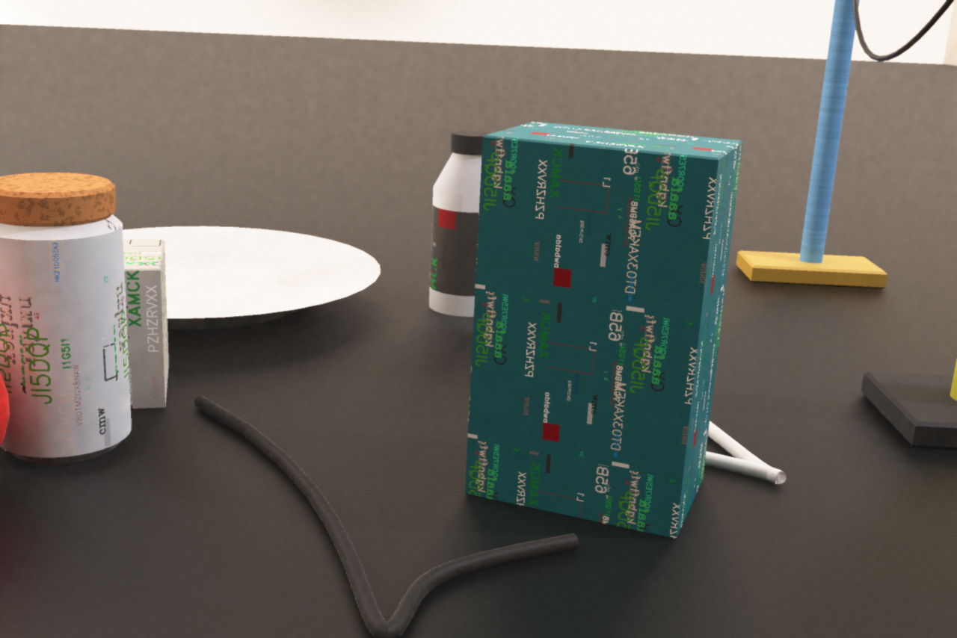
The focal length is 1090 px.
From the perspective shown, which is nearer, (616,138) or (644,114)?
(616,138)

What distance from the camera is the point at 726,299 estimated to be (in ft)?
2.804

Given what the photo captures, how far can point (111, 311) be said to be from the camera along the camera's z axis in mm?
503

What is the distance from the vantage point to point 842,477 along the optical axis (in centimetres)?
54.0

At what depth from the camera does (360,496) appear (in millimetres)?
493

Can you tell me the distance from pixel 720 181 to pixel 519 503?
0.551ft

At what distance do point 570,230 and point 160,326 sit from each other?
0.783 ft

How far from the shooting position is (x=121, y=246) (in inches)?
19.97

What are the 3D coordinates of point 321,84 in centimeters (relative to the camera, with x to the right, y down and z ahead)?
(-36.7, -54.9, 255.2)

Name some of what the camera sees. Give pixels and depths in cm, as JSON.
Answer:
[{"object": "box", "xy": [598, 320], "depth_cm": 45.5}]

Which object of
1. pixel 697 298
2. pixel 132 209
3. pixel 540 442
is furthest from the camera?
pixel 132 209

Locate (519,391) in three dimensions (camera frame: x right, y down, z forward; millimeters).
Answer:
(18, 31, 476)

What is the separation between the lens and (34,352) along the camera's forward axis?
0.487 m

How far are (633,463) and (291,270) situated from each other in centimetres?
44.8

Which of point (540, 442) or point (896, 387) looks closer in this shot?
point (540, 442)

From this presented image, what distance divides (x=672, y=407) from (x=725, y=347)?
0.297m

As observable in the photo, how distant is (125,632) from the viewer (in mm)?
382

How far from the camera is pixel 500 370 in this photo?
47.7 cm
